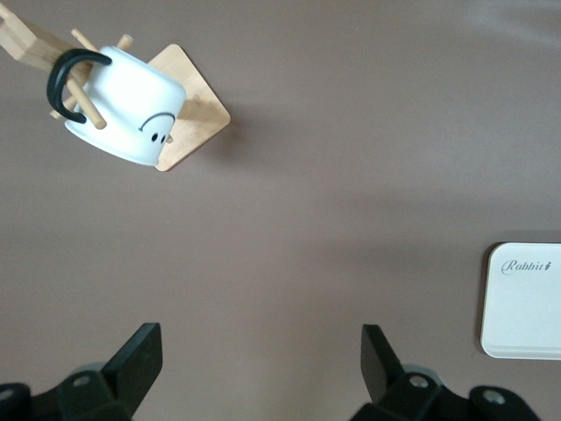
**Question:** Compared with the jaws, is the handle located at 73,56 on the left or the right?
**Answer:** Left, judging by the image.

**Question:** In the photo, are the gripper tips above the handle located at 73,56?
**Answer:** No.

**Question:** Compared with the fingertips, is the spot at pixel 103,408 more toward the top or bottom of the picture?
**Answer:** The spot at pixel 103,408 is closer to the bottom edge than the fingertips.

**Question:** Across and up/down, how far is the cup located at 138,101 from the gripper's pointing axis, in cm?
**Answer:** It's 11.9cm left and 15.1cm up.

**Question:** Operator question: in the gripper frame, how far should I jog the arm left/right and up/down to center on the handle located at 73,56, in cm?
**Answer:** You'd move 16.2cm left and 18.1cm up.

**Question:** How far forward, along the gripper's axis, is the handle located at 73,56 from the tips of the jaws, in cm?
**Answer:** 12.7cm forward.

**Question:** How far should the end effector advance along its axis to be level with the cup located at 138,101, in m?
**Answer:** I'd say 0.152m.

